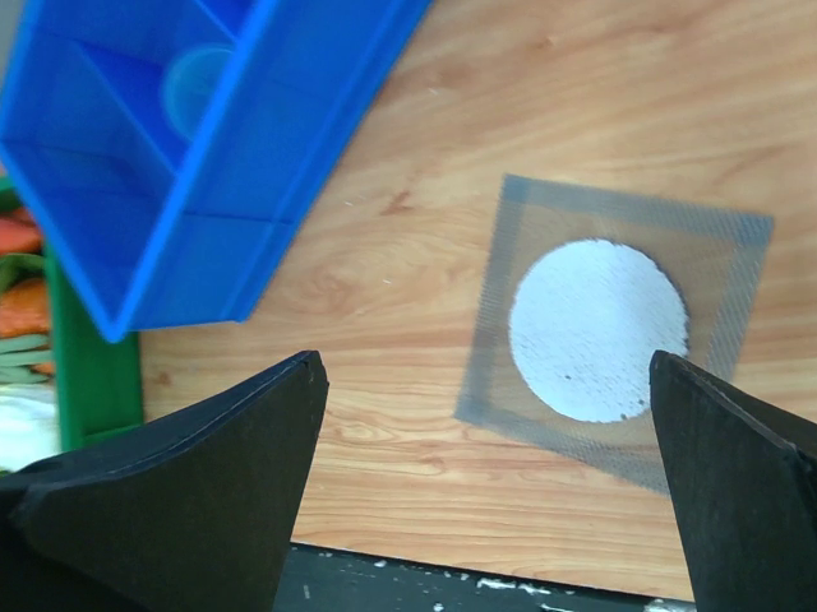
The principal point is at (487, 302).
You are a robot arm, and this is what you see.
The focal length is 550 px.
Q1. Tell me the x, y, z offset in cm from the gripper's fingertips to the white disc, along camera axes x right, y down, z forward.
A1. (5.7, -1.3, 10.1)

